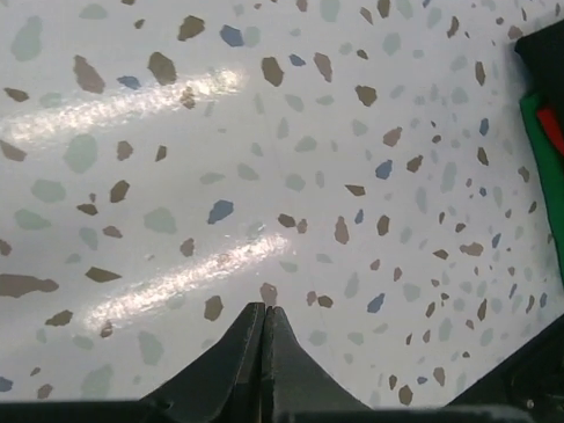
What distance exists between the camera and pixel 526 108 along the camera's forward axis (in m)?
0.42

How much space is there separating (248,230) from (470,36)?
25.8cm

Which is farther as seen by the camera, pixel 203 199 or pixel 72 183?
pixel 203 199

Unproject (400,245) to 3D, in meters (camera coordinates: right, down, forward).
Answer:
(0.094, 0.027, 0.355)

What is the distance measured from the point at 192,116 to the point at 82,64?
6.3 cm

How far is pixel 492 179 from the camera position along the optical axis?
0.41 metres

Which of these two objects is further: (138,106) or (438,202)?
(438,202)

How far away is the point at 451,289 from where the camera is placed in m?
0.39

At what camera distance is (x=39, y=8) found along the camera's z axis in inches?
9.18

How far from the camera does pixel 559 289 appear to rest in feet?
1.53

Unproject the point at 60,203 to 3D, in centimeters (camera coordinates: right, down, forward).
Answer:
(-11.7, -0.4, 23.9)

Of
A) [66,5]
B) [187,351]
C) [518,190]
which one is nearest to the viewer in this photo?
[66,5]

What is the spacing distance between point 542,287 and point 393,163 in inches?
9.34

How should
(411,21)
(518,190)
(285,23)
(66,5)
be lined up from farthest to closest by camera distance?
(518,190), (411,21), (285,23), (66,5)

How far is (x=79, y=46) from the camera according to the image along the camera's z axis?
24.2cm

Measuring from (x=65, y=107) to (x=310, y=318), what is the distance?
0.20 m

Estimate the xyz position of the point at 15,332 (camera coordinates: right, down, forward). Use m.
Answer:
(-0.138, 0.062, 0.230)

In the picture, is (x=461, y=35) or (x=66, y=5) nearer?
(x=66, y=5)

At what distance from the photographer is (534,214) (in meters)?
0.44

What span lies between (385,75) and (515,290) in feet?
0.82

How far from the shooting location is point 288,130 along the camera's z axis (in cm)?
30.4

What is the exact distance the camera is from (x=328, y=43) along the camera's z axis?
317mm

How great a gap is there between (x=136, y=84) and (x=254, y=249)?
12.1 cm
